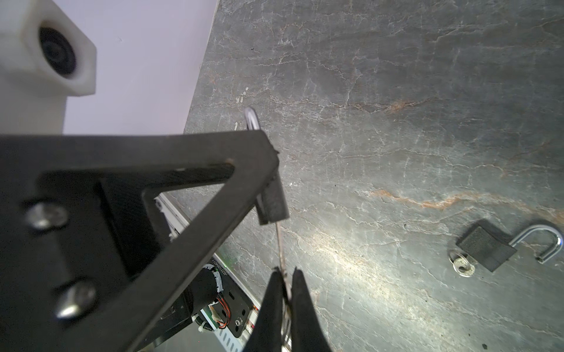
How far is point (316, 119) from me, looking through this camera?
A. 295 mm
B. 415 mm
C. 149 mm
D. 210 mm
A
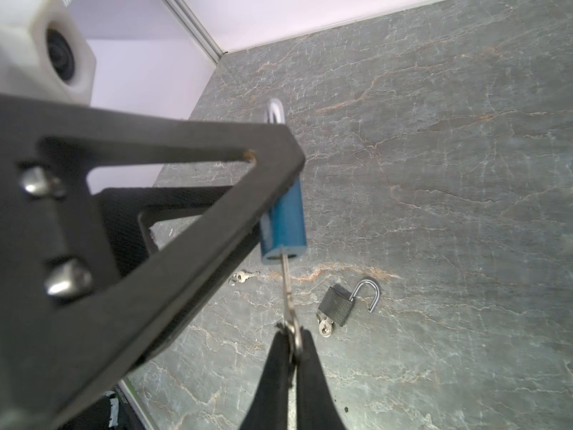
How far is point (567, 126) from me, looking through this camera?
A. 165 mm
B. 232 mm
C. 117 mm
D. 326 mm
B
